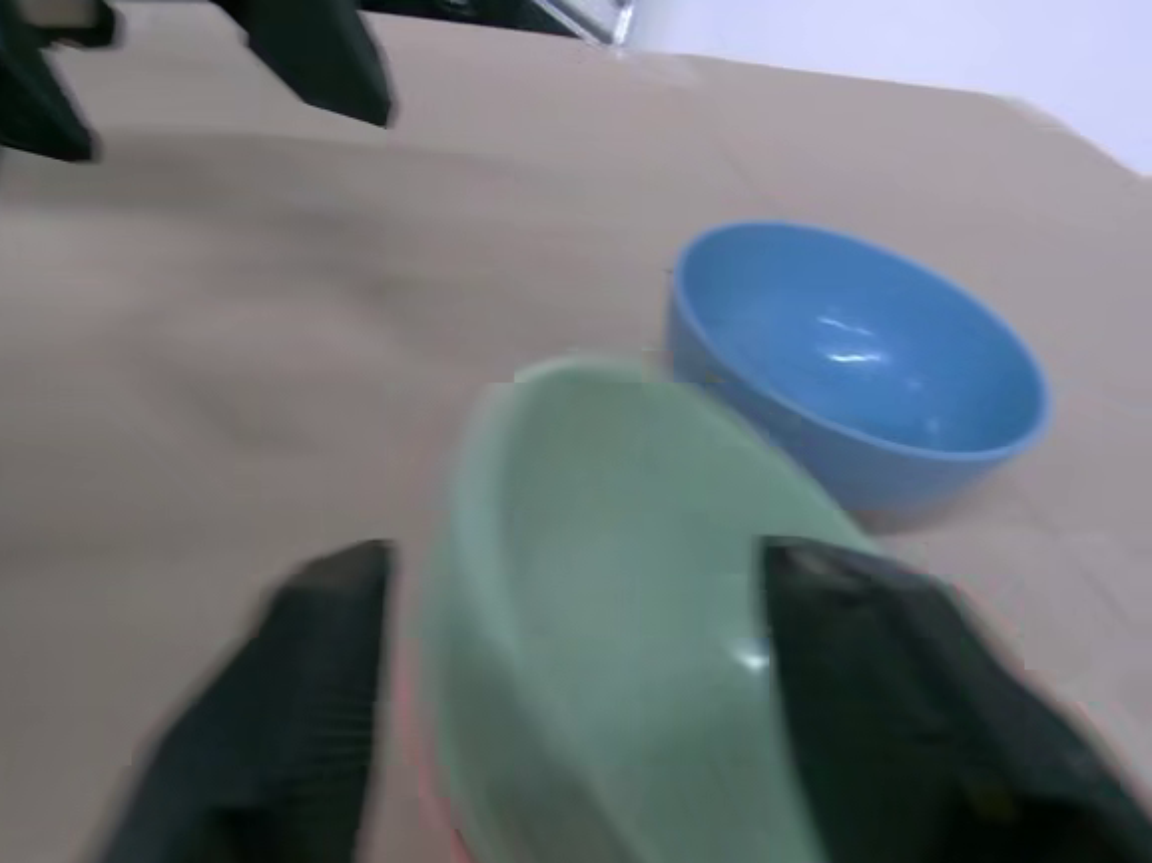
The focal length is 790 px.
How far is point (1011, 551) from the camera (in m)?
0.292
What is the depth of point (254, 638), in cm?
7.6
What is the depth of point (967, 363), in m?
0.304
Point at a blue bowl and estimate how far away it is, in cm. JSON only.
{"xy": [897, 389], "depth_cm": 31.6}
